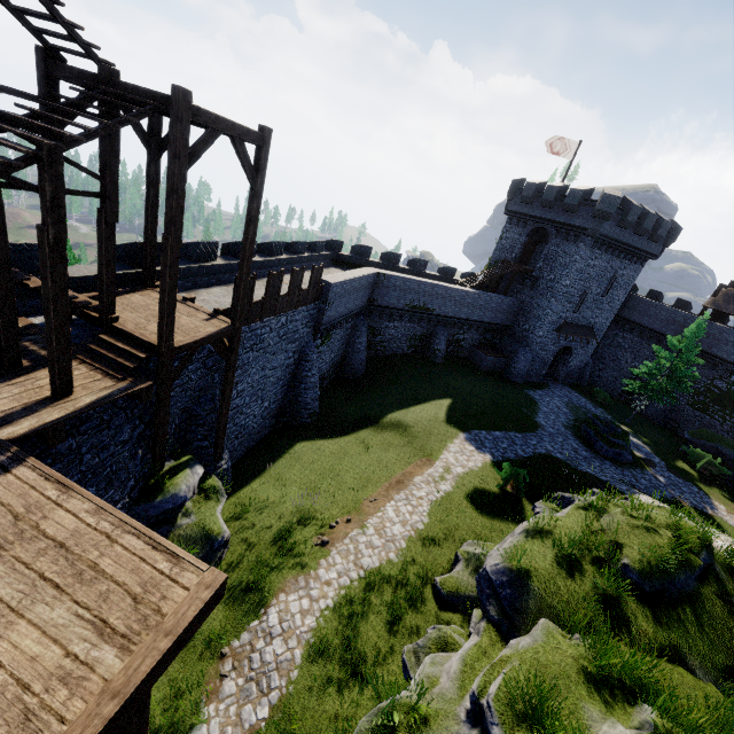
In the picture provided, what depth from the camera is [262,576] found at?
12195mm

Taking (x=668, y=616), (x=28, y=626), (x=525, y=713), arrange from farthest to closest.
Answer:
(x=668, y=616), (x=525, y=713), (x=28, y=626)

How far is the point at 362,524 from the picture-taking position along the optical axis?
48.2 ft

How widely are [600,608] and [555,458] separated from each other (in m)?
15.9

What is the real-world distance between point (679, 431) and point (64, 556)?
4663 cm

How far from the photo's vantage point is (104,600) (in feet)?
16.4

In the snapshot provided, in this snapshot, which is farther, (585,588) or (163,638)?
(585,588)

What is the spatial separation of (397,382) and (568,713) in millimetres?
23589

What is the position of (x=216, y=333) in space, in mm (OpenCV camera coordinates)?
(-4790, -1075, 11656)

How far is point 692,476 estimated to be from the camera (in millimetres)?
27312

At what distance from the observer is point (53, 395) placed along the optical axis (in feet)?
26.7

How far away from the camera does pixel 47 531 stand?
556 cm

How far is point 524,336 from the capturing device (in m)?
35.5

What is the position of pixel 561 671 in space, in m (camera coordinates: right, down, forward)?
(3.64, 5.70, 6.87)

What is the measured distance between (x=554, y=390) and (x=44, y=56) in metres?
38.9

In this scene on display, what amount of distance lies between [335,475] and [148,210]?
13623 mm

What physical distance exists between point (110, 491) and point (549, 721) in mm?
10822

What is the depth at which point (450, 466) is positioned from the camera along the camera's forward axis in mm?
19766

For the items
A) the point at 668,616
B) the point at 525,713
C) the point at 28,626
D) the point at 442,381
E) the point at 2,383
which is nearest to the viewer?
the point at 28,626

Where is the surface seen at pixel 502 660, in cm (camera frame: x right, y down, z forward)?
(264, 570, 713)

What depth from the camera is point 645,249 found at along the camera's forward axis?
3334 centimetres

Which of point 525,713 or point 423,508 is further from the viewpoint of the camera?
point 423,508

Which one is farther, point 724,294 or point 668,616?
point 724,294
